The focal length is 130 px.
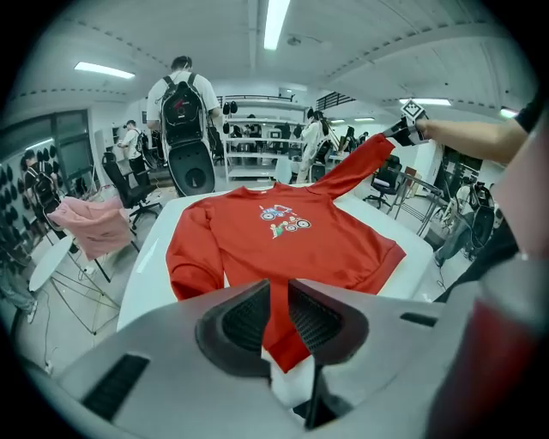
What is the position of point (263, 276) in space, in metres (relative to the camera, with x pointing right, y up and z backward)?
(-0.022, -0.099, -0.203)

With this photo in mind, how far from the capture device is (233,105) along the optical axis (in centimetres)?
212.3

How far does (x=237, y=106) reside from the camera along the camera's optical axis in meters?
2.17

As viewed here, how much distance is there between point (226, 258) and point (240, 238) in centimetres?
5.9

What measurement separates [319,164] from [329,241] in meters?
1.99

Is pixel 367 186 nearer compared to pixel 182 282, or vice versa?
pixel 182 282

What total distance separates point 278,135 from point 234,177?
1562 millimetres

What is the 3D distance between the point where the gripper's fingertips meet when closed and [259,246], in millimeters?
159

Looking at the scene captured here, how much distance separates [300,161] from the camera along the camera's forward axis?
213.5cm

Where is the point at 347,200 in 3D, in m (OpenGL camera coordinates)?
(0.313, 0.073, -0.529)

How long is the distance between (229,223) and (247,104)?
3.28m

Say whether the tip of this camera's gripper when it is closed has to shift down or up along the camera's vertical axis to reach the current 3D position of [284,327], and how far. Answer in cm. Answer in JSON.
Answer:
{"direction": "down", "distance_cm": 9.6}

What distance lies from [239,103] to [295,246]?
3.31 meters

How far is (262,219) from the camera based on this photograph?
35.0cm

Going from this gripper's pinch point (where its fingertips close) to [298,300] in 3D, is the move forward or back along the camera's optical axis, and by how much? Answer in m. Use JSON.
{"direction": "back", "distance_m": 0.021}

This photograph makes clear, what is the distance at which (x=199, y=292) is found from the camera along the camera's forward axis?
0.12m

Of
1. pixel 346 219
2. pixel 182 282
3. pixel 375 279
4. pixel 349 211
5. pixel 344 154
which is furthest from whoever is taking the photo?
pixel 344 154

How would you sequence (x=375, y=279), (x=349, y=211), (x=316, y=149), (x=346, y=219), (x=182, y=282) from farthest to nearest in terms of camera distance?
1. (x=316, y=149)
2. (x=349, y=211)
3. (x=346, y=219)
4. (x=375, y=279)
5. (x=182, y=282)

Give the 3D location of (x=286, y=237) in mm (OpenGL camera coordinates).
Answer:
(21, -49, -294)

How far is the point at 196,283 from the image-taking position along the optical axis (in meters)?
0.12

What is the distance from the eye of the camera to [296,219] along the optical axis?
1.183 feet

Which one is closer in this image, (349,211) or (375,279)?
(375,279)

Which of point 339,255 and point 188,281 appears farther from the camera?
point 339,255

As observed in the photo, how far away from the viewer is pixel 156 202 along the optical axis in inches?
76.00

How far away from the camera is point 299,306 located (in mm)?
87

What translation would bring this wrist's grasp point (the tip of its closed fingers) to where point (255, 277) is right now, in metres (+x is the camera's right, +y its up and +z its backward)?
(-0.044, -0.047, -0.091)

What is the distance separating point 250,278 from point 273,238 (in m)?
0.11
